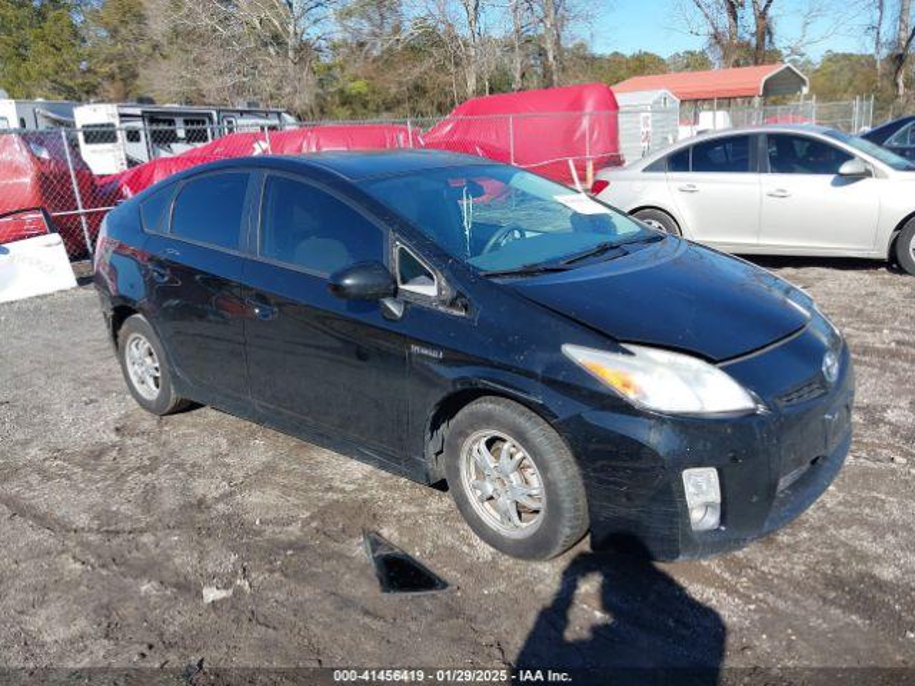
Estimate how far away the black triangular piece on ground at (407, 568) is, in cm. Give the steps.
Edge pixels: (363, 533), (446, 588)
Physical size ≈ 42.7 cm
Size in pixels = √((446 − 363)² + (588 − 533)²) = 100 px
Focal length ≈ 760 px
Depth = focal length × physical size / size in pixels = 760 × 42.7 / 100 = 324.5 cm
